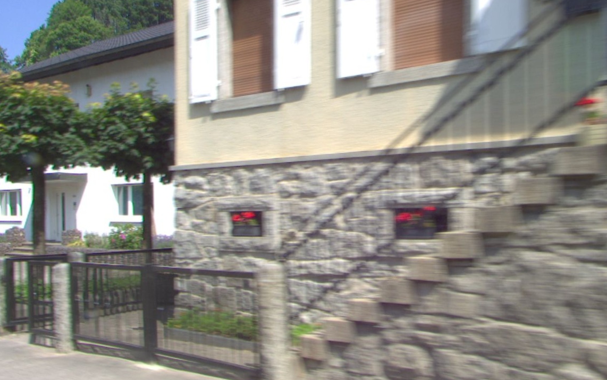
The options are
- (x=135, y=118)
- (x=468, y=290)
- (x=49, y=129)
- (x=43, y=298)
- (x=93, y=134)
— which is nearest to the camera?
(x=468, y=290)

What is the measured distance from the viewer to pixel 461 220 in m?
4.87

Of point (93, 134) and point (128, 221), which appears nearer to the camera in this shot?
point (93, 134)

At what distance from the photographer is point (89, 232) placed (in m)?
17.9

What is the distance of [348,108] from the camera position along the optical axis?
584 centimetres

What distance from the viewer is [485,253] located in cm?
361

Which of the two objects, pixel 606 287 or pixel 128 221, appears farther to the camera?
pixel 128 221

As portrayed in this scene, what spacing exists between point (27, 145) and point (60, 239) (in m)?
14.1

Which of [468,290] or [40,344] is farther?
[40,344]

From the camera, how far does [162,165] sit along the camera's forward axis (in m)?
10.4

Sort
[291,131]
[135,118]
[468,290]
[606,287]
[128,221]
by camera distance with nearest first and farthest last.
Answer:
1. [606,287]
2. [468,290]
3. [291,131]
4. [135,118]
5. [128,221]

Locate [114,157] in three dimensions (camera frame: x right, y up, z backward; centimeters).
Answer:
(-372, 60, -1085)

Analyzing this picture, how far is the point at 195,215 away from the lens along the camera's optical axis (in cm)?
730

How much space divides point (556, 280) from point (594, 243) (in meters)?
0.33

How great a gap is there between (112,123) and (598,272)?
332 inches

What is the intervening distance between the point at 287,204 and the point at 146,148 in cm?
456

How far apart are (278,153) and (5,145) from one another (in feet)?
13.6

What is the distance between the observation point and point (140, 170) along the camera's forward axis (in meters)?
10.2

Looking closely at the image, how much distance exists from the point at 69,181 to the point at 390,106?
58.0 ft

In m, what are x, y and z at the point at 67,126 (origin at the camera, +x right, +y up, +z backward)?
(-3.68, 0.94, -8.74)

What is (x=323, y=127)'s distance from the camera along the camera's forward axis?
237 inches

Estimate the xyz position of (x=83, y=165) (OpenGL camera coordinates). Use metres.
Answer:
(-3.38, 0.35, -8.55)

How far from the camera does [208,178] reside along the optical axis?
7.12 meters
